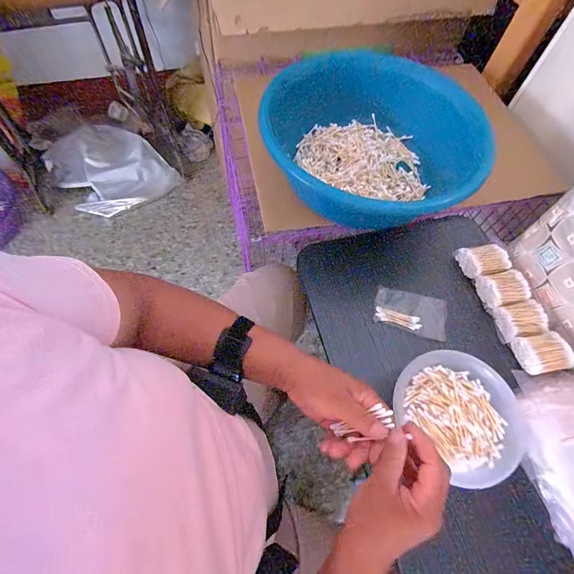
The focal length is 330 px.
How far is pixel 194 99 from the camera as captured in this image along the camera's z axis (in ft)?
4.16

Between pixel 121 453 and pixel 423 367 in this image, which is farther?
pixel 423 367

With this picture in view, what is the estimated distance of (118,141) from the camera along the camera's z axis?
1.27m

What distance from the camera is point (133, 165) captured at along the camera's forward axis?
120.3cm

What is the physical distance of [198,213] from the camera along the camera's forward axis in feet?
4.18

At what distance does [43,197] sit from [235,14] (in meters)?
0.93

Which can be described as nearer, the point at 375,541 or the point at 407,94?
the point at 375,541

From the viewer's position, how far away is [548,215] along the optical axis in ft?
1.75

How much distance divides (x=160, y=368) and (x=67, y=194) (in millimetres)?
1199

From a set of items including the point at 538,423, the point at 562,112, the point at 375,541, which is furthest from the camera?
the point at 562,112

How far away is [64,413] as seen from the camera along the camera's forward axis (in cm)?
20.3

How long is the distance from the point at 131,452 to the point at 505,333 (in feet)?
1.90

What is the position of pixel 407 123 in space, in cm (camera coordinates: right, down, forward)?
(26.1, -35.4, 71.8)

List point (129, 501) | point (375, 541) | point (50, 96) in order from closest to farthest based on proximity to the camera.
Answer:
point (129, 501)
point (375, 541)
point (50, 96)

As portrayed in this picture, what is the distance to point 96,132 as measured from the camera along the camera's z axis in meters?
1.29

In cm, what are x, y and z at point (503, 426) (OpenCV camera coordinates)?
(29.7, 19.1, 45.5)

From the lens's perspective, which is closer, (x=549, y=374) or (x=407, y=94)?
(x=549, y=374)

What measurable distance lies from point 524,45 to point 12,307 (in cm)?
127.2

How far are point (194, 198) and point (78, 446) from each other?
1.20 metres

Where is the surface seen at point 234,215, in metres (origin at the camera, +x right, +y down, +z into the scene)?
(-0.196, -0.270, 1.247)

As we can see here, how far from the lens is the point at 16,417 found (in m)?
0.18

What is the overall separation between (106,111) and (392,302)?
1300 millimetres

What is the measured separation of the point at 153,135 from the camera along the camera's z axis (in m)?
1.29
